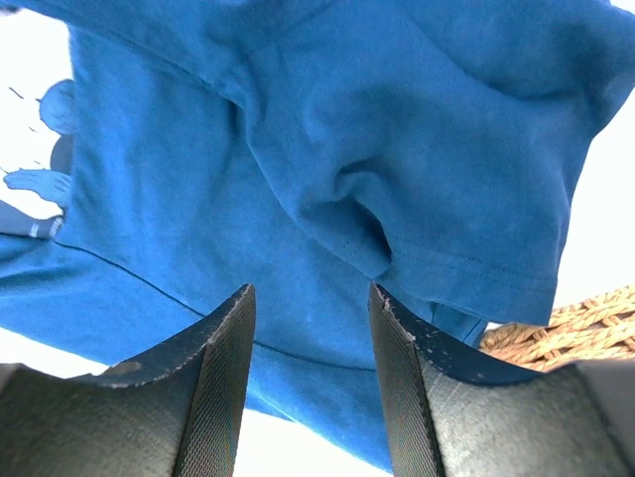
depth of the surface at 589,351
Give it in millimeters. Just the number.
183
I'd like the distance from the camera to the surface at 236,136. Give it in millimeters. Just the number.
183
Camera-to-surface at 410,274 range in millimeters? Just the number.
185
please estimate depth for the surface at 567,63
Give it in millimeters. Just the number.
161
How far is the surface at 610,19 from me, looking through this camera in millimeters? Just the number.
150
quick check: the surface at 563,422 or the surface at 212,257 closer to cam?
surface at 563,422
distance from the surface at 410,274 to the surface at 567,63 in millimeters? Just the number.
112
